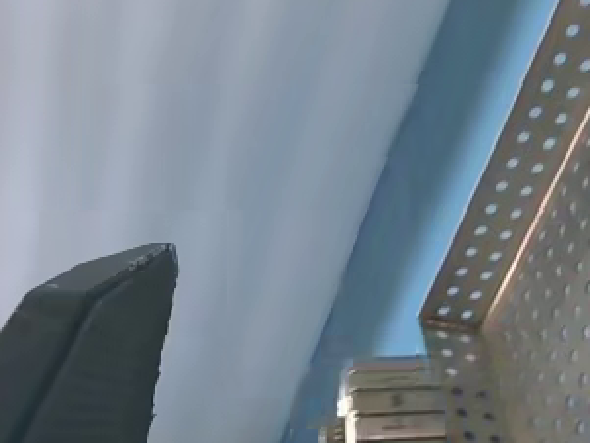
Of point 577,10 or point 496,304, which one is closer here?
point 577,10

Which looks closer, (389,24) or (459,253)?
(459,253)

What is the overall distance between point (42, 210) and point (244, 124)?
0.808ft

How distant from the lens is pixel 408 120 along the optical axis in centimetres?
73.8

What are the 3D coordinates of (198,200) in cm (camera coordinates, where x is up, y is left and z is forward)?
(2.4, 10.7, 88.4)

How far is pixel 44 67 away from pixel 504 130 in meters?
0.487

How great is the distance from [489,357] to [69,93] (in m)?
0.512

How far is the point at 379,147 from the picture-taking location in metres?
0.863

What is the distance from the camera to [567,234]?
41.5 centimetres

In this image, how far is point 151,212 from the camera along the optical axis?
2.910 ft

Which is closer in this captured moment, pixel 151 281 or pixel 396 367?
pixel 151 281

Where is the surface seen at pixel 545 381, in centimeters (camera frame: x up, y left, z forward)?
(-8.5, -13.3, 41.0)

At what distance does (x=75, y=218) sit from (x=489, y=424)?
594 millimetres

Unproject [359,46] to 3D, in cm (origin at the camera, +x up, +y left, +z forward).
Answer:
(17.7, -6.6, 77.6)

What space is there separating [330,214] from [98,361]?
843 mm

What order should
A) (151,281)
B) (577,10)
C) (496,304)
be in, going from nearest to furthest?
(151,281), (577,10), (496,304)

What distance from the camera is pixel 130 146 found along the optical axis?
0.826m

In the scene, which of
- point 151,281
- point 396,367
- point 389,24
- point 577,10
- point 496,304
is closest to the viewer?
point 151,281

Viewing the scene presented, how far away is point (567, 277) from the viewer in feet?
1.335

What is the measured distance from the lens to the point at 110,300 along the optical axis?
3.22 inches

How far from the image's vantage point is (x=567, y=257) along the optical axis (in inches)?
16.17

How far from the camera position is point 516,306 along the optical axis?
1.506ft

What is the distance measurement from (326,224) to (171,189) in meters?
0.187
